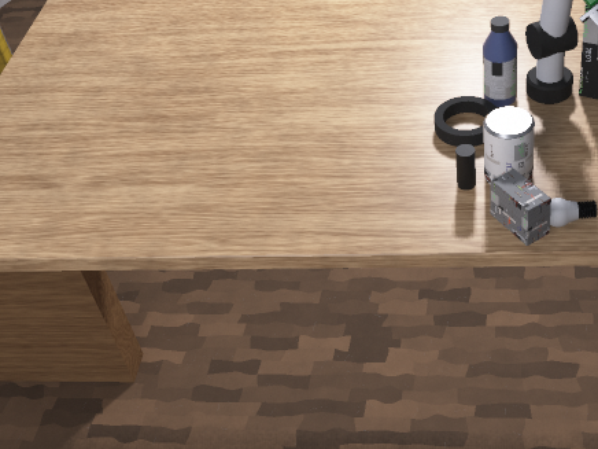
Q1. quick q: the point at (486, 143) farther from cam than the point at (410, 320)?
A1. No

Q2. quick q: the point at (29, 335) farther from cam than the can located at (509, 142)?
A2. Yes

Q3. quick q: the point at (381, 83) farther from cam than the point at (84, 389)?
A3. No

